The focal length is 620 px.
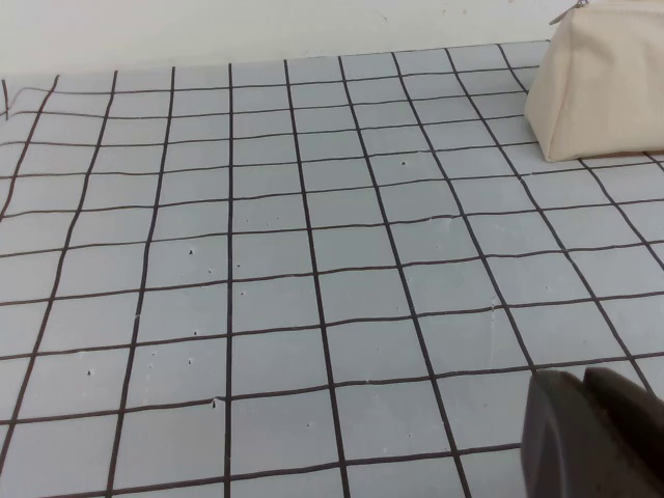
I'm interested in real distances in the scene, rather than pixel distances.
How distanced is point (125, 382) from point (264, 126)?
308 millimetres

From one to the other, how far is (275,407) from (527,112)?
376 mm

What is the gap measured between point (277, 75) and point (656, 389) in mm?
488

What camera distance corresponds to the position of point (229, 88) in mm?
664

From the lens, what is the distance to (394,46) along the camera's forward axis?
0.708 m

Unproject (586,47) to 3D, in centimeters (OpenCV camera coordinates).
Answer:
(19.9, -16.2, 48.6)

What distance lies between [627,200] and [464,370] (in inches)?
8.97

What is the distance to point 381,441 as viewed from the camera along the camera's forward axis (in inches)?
13.52

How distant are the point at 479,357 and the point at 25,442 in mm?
266

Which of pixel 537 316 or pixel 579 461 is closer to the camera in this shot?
pixel 579 461

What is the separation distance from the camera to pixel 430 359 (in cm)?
38.4

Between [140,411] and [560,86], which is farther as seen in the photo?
[560,86]

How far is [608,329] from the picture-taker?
15.72 inches

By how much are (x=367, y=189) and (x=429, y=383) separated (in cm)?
20.1

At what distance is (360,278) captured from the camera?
0.439m

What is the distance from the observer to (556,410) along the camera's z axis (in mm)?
93

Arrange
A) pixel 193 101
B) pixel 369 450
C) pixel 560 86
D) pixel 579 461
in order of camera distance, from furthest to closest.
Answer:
pixel 193 101 > pixel 560 86 > pixel 369 450 > pixel 579 461

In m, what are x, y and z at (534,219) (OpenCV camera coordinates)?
(0.159, -0.029, 0.483)

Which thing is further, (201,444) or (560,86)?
(560,86)

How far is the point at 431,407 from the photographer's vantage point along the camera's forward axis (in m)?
0.358

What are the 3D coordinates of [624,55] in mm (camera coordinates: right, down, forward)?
(228, -156, 487)

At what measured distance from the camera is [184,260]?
1.502 feet

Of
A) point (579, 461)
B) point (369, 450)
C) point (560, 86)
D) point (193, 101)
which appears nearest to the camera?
point (579, 461)
